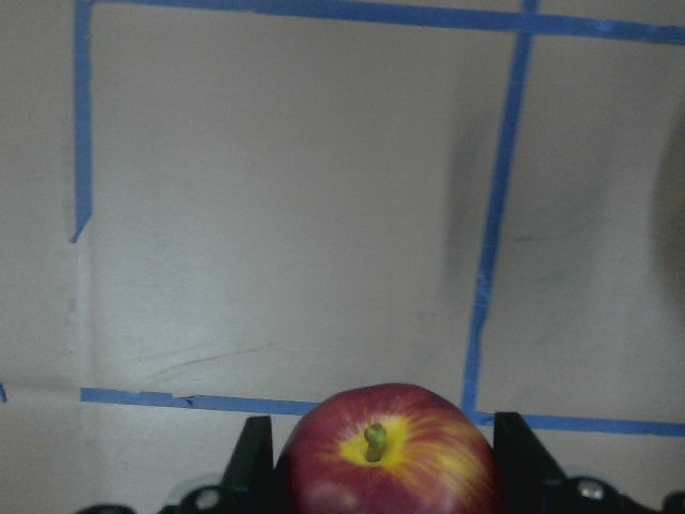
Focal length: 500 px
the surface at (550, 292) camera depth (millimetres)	303
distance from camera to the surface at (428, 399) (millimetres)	155
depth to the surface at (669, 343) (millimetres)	310
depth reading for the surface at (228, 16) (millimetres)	271
